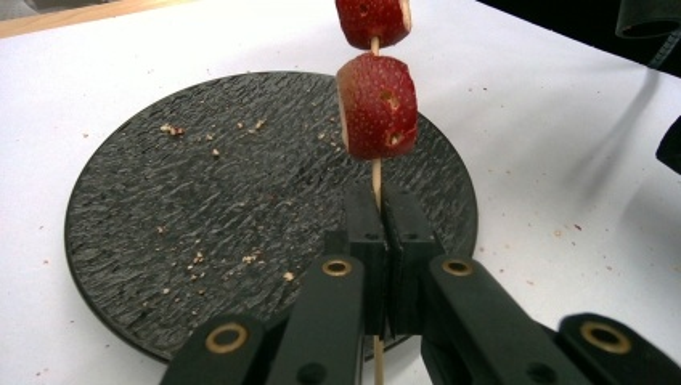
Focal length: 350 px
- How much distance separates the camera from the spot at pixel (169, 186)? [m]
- 0.190 m
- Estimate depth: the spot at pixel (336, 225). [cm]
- 18.8 cm
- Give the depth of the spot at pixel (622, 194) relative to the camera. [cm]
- 23.5 cm
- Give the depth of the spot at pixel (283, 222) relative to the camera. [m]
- 0.186 m
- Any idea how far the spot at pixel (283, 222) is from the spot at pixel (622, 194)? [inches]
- 9.0 in
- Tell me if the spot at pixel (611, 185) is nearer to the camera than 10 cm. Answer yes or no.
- No
